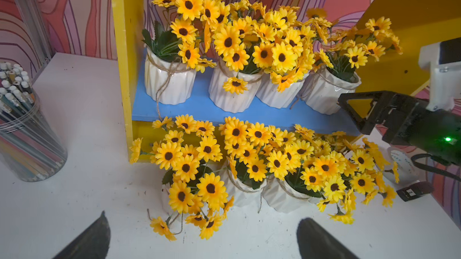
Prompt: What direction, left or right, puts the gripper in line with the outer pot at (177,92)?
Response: left

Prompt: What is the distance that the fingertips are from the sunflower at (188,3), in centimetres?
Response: 23.8

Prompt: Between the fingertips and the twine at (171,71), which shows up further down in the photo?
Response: the fingertips

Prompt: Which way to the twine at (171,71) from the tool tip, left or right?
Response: left

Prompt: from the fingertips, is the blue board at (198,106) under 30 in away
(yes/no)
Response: yes

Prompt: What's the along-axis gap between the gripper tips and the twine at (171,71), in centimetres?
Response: 23.3

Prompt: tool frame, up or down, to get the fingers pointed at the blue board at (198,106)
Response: down

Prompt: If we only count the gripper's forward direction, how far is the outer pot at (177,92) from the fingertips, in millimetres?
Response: 250

